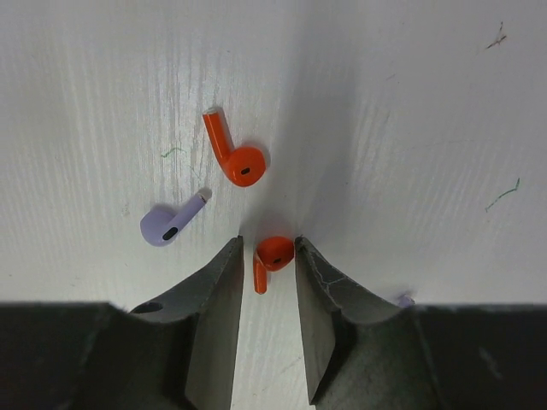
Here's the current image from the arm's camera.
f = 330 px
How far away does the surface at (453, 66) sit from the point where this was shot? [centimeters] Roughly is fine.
11 cm
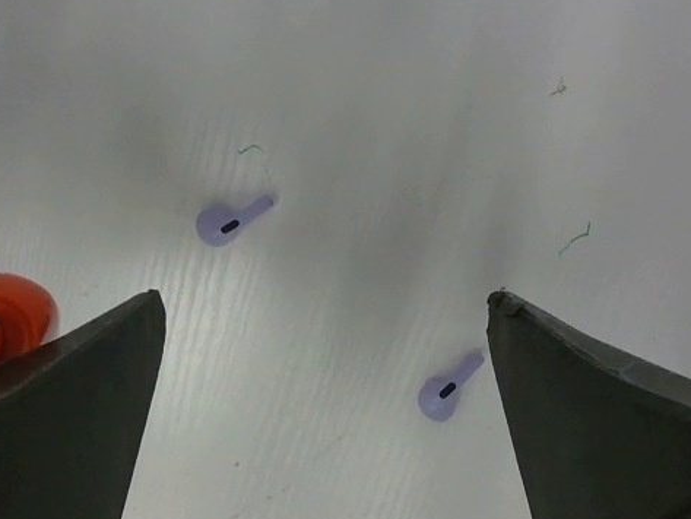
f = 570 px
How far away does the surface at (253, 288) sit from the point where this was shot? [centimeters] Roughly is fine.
24 cm
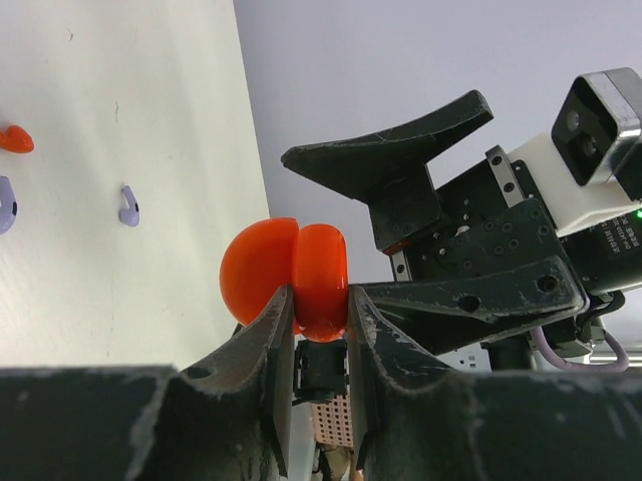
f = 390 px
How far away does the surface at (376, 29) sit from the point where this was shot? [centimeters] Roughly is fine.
64 cm
